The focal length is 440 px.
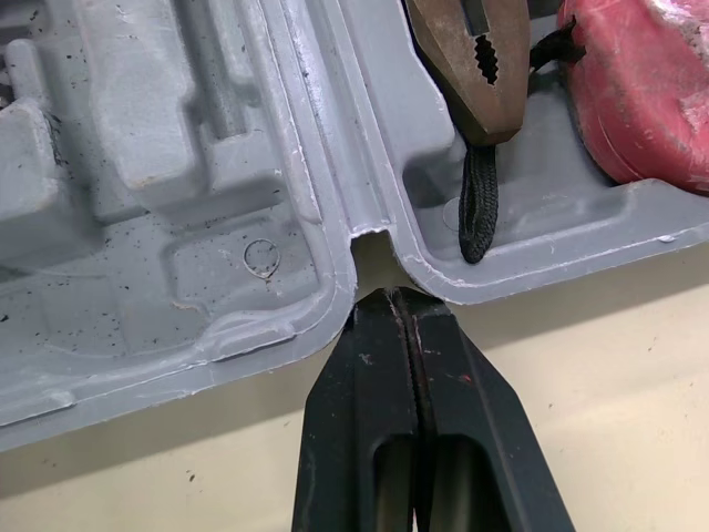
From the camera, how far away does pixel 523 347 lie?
105 millimetres

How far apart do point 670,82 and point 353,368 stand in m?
0.085

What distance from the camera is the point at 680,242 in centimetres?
8.7

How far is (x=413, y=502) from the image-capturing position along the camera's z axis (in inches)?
2.41

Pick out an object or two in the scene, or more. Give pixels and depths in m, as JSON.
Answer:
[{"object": "pink tape measure", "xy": [637, 88], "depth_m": 0.088}]

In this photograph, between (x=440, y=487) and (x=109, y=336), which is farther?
(x=109, y=336)

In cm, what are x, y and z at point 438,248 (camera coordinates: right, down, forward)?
(1.8, -0.4, 9.9)

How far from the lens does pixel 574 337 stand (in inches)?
4.16

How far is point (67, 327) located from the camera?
96mm

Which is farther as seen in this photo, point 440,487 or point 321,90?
point 321,90

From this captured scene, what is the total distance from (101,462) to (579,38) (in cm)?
14.4

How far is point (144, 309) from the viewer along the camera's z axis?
98 mm

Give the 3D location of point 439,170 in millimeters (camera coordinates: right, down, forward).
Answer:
(18, -21, 97)

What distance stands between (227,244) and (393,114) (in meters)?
0.048

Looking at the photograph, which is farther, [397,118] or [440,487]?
[397,118]

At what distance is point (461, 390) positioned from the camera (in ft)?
0.204

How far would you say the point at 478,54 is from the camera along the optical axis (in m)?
0.089

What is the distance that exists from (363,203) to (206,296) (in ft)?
0.143
